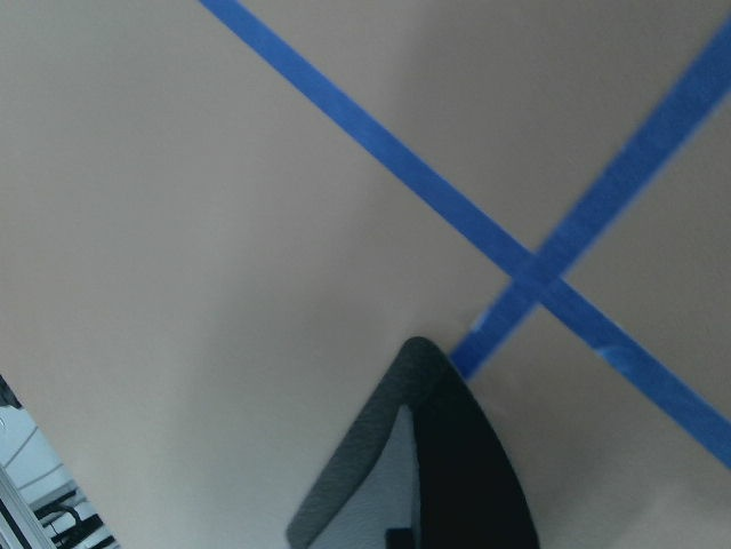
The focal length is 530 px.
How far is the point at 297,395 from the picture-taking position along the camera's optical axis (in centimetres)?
24.0

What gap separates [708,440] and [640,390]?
0.84 inches

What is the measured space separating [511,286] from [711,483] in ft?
0.256

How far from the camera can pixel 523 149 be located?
0.500 feet

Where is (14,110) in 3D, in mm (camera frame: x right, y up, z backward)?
(-208, 96, -311)

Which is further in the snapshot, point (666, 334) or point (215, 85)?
point (215, 85)

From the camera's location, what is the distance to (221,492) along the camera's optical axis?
296mm

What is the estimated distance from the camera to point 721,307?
0.444 feet

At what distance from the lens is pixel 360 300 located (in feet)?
0.666

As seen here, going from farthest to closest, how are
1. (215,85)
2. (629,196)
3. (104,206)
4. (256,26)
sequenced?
1. (104,206)
2. (215,85)
3. (256,26)
4. (629,196)

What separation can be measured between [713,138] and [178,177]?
0.678 ft

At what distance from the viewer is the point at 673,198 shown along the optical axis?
13.4cm

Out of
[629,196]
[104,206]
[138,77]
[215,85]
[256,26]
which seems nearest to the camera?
[629,196]

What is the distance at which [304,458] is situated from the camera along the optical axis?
24.7 centimetres

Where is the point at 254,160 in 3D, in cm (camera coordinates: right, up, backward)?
(-4.5, 4.5, -21.4)

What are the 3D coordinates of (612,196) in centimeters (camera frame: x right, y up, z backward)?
(6.7, 2.1, -14.3)

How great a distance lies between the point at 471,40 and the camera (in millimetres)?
152

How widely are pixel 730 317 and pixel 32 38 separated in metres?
0.337

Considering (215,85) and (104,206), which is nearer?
(215,85)

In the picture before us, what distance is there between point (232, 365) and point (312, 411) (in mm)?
51

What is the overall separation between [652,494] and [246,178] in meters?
0.183

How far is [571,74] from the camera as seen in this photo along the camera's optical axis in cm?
14.0

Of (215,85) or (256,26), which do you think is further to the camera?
(215,85)
